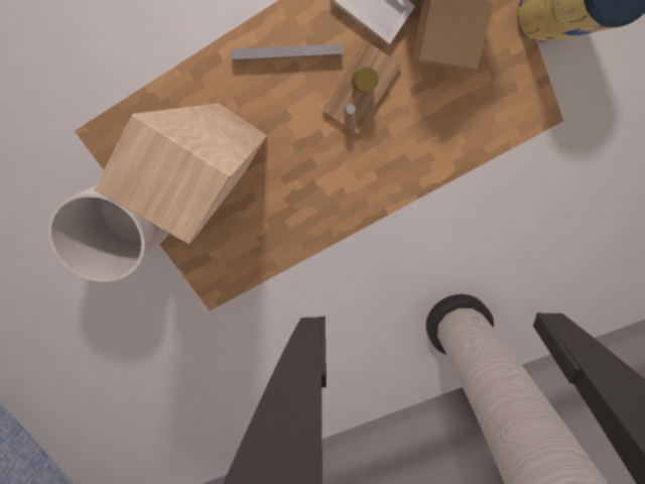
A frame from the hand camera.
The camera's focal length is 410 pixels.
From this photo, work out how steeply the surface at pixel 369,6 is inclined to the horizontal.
0°

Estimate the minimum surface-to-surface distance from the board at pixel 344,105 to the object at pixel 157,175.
7 cm

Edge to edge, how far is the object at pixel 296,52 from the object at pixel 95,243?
17 cm

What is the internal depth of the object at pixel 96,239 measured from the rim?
11 cm

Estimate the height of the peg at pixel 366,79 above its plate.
4 cm

